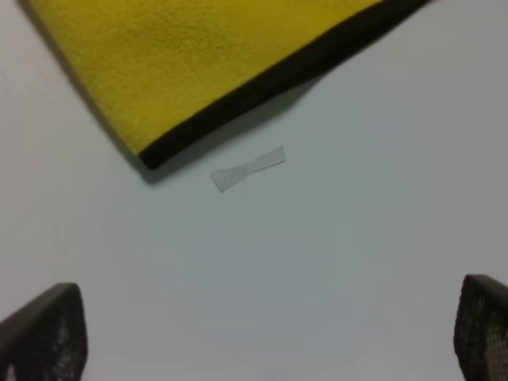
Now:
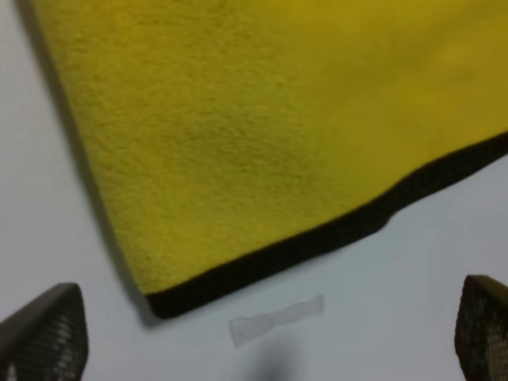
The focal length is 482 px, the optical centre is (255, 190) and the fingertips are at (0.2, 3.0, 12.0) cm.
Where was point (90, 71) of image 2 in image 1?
[55, 4]
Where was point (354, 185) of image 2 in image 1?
[267, 45]
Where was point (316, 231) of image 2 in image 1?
[246, 85]
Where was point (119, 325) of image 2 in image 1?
[128, 185]
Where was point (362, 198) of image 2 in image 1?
[278, 54]
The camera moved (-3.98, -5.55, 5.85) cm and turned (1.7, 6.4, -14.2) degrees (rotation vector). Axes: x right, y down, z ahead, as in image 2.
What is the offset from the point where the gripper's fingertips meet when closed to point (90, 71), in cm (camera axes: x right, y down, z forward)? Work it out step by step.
Match in image 1: (55, 4)
Lens distortion: small
With the camera's turn undone = (55, 4) rotated by (-1.7, -6.4, 14.2) degrees = (45, -40)
Shift in y = -40 - 71 = -111 px
Pixels from centre = -40 - 190 = -230 px
Depth = (focal length × move down - pixels from centre × move ahead) / shift = (482 × (-5.55) - (-230) × 5.85) / (-111) = (-2675.1 - (-1345.5)) / (-111) = -1329.6 / (-111) = 12.0 cm
Right of the camera = (x - centre x) × depth / focal length = (90 - 255) × 12.0 / 482 = -4.1 cm
Down from the camera = (y - centre y) × depth / focal length = (71 - 190) × 12.0 / 482 = -3.0 cm
From the fingertips = (right, down, depth) - fingertips = (-4.1, -3.0, 12.0) - (0.2, 3.0, 12.0) = (-4.3, -6.0, 0.0) cm
If I closed now, would that point be between the fingertips? no
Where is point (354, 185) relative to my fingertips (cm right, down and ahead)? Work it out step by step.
Match in image 1: (267, 45)
Lens distortion: small
With the camera's turn undone = (267, 45) rotated by (-1.7, -6.4, 14.2) degrees = (247, 61)
Shift in y = 61 - 185 = -124 px
Pixels from centre = 61 - 190 = -129 px
Depth = (focal length × move down - pixels from centre × move ahead) / shift = (482 × (-5.55) - (-129) × 5.85) / (-124) = (-2675.1 - (-754.65)) / (-124) = -1920.45 / (-124) = 15.5 cm
Right of the camera = (x - centre x) × depth / focal length = (354 - 255) × 15.5 / 482 = 3.2 cm
Down from the camera = (y - centre y) × depth / focal length = (185 - 190) × 15.5 / 482 = -0.2 cm
From the fingertips = (right, down, depth) - fingertips = (3.2, -0.2, 15.5) - (0.2, 3.0, 12.0) = (3.0, -3.2, 3.5) cm
If I closed now, would that point be between the fingertips? no
